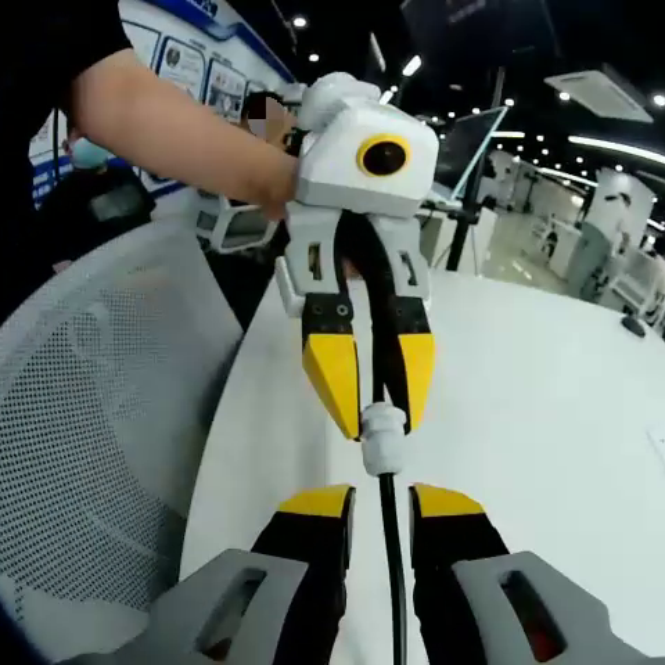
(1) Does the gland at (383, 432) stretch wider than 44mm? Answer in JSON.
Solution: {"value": false}
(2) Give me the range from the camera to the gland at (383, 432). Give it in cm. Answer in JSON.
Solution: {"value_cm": 12.0}
